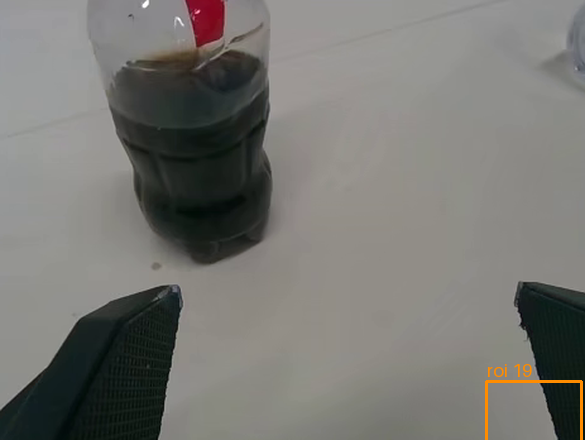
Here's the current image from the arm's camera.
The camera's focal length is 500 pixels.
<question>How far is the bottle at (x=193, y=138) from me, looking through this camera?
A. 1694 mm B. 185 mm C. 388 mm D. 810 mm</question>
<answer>B. 185 mm</answer>
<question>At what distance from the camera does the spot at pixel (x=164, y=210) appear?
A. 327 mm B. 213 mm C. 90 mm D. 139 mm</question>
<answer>B. 213 mm</answer>
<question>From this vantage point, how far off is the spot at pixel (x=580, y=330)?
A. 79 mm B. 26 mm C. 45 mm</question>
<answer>A. 79 mm</answer>
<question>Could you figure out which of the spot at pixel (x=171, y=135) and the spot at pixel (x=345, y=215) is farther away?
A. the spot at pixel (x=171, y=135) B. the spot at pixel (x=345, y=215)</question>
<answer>B. the spot at pixel (x=345, y=215)</answer>
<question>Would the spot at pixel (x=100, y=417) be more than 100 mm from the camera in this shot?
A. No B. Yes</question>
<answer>A. No</answer>
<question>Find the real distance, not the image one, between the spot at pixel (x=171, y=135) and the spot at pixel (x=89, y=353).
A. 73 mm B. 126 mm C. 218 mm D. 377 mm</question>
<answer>B. 126 mm</answer>
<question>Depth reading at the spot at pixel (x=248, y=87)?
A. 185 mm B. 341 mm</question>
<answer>A. 185 mm</answer>
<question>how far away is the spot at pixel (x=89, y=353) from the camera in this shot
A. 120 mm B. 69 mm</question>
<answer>B. 69 mm</answer>
